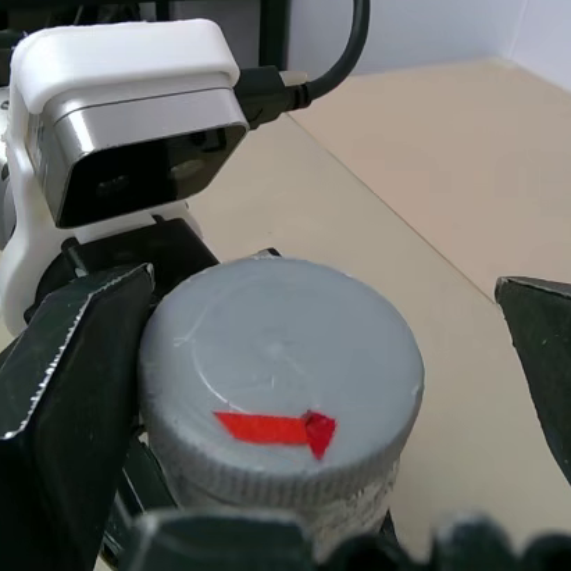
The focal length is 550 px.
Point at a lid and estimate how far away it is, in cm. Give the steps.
Location: (282, 370)
Edge pixels: (141, 350), (408, 435)
Apparent span = √((408 − 141)² + (435 − 350)²) = 280 px
Physical span ≈ 4.2 cm
Depth = focal length × physical span / apparent span = 550 × 4.2 / 280 = 8.2 cm
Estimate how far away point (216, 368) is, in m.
0.083
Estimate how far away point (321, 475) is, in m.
0.071
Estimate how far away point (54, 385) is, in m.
0.061
